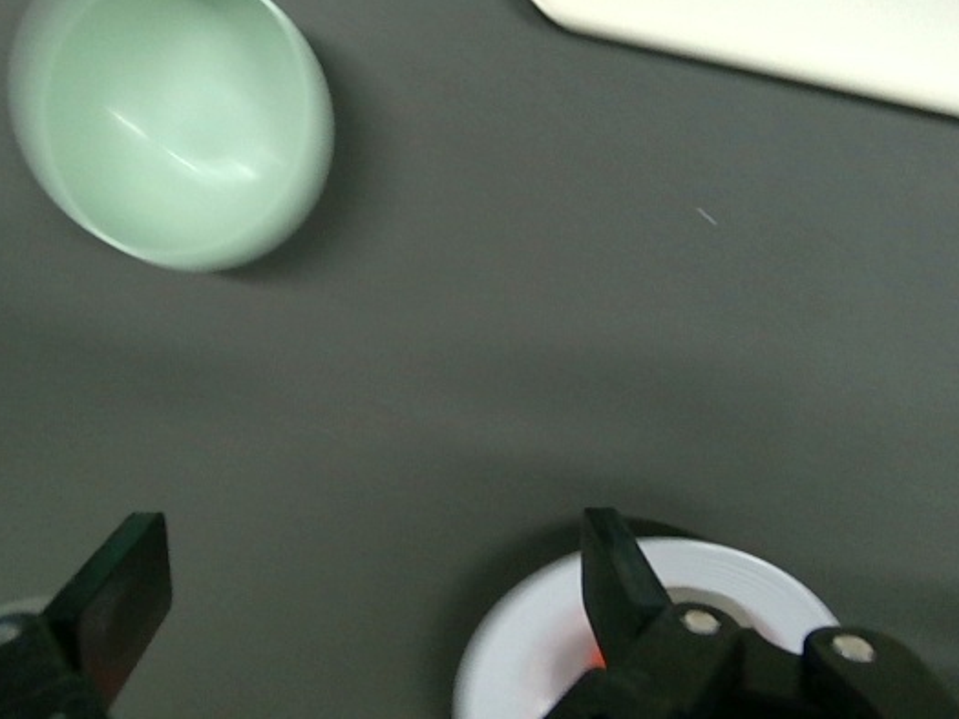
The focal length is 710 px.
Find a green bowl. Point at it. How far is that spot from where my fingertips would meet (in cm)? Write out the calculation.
Where the fingertips would meet: at (377, 556), depth ≈ 16.4 cm
Green bowl: at (170, 103), depth ≈ 36.0 cm
Ahead = object depth − fingertip depth = 36.0 − 16.4 = 19.6 cm
Right of the fingertips ≈ -11.8 cm
Down from the fingertips ≈ -15.7 cm
Distance = √(ahead² + right² + down²) = √(19.6² + (-11.8)² + (-15.7)²) = 27.7 cm
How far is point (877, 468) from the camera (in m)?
0.395
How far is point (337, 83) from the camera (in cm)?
35.9
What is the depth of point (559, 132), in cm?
36.2
